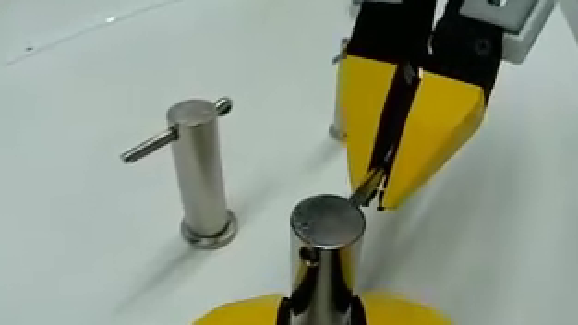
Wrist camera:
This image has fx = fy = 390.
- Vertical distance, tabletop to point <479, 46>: 10.0cm
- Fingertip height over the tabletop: 2.7cm
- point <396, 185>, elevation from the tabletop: 5.9cm
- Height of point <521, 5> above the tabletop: 11.5cm
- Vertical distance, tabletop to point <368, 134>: 6.8cm
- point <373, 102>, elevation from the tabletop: 7.7cm
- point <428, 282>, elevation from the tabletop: 0.0cm
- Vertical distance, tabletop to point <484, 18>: 10.8cm
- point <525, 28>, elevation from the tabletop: 10.8cm
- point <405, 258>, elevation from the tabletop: 0.0cm
